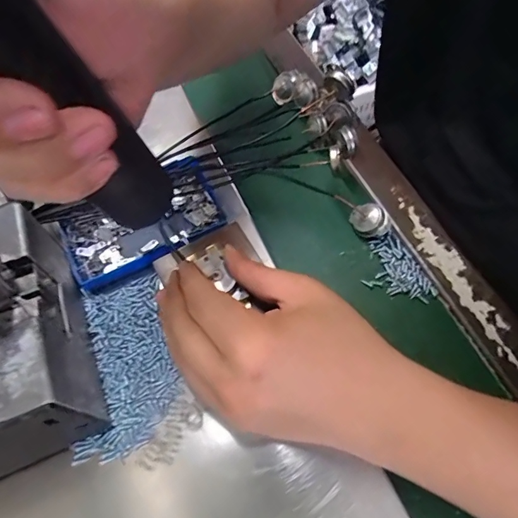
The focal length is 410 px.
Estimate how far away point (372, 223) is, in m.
0.319
